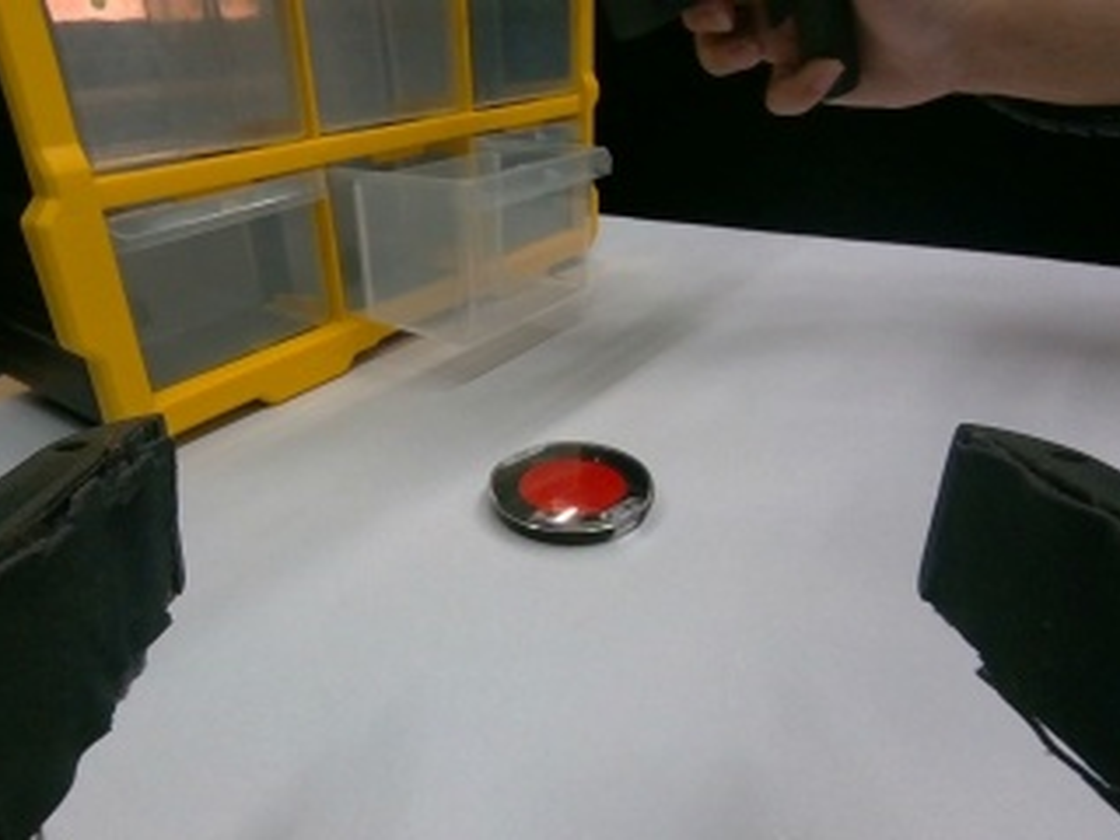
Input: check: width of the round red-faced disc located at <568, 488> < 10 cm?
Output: Yes
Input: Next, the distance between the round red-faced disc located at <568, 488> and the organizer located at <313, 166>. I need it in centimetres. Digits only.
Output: 21.2
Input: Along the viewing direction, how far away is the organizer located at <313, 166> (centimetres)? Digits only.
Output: 37.7
